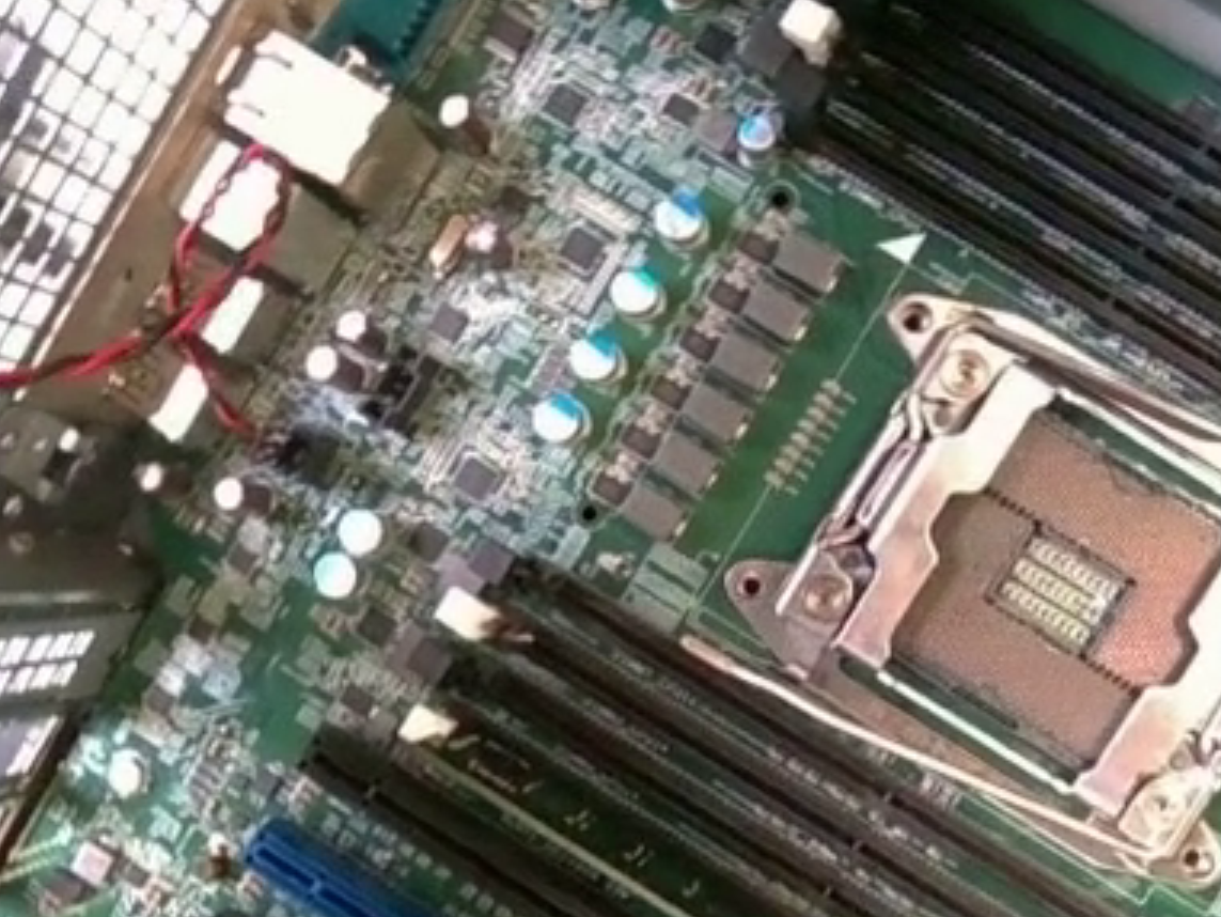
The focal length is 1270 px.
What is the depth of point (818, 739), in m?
0.226
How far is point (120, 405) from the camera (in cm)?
22.5
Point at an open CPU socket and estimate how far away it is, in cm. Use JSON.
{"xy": [1046, 588], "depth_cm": 22.4}
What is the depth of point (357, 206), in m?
0.220
